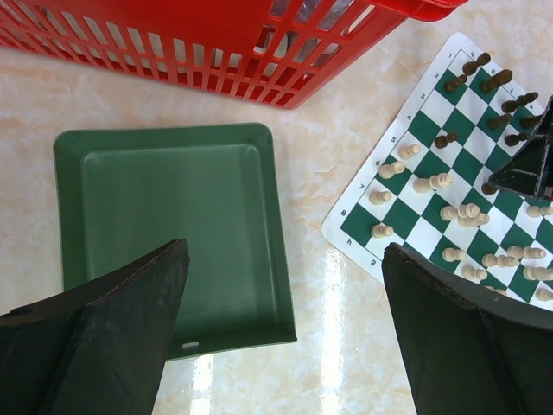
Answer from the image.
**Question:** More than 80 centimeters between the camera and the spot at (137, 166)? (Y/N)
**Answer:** N

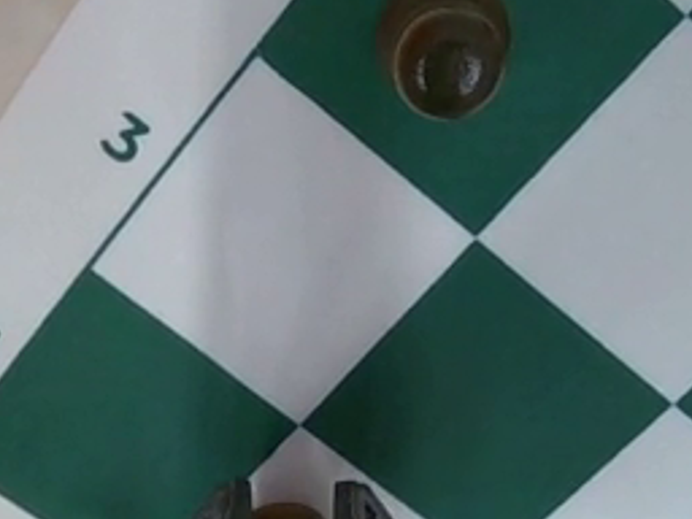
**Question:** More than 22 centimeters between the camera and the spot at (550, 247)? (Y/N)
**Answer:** N

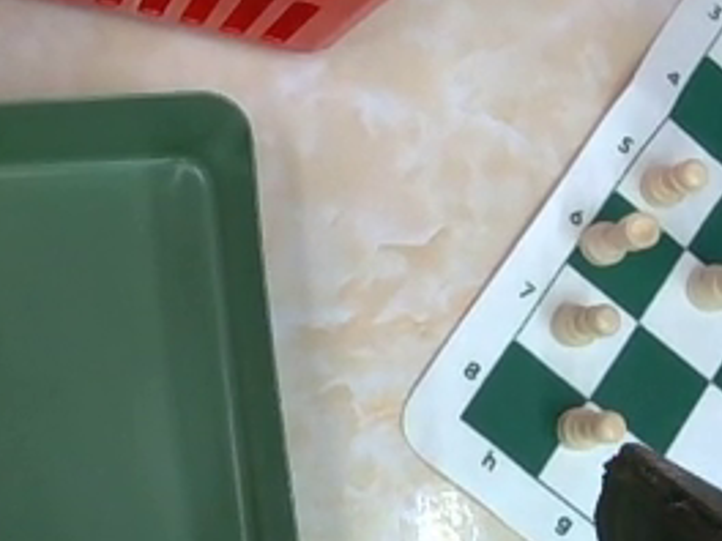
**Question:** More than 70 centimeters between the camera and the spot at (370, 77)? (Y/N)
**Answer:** N

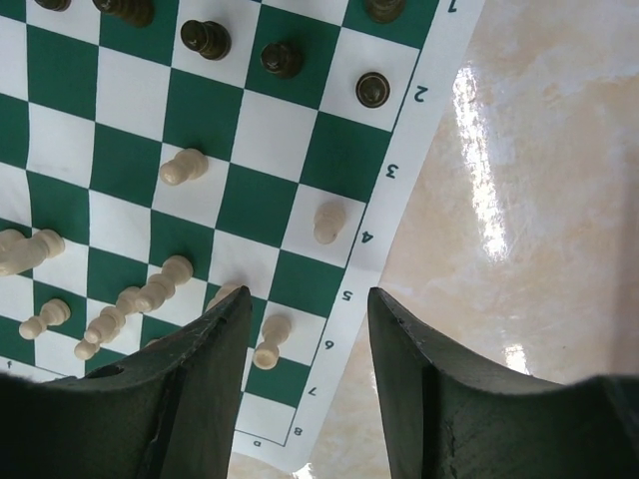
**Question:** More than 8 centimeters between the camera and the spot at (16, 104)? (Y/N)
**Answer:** Y

